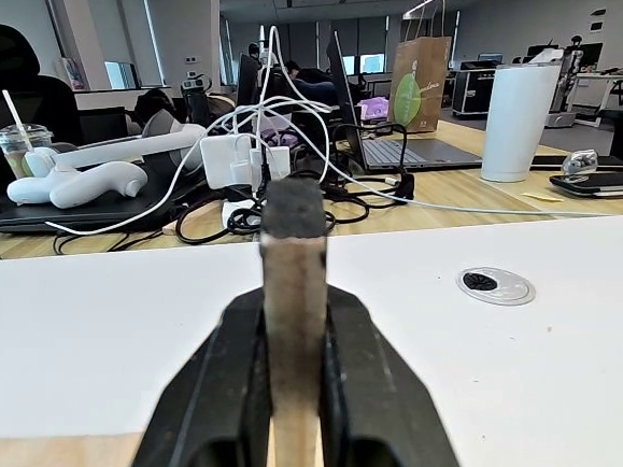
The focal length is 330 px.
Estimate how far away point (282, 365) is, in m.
0.073
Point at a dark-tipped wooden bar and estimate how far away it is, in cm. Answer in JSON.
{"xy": [293, 264], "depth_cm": 6.3}
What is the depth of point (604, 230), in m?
0.349
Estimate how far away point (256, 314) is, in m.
0.077
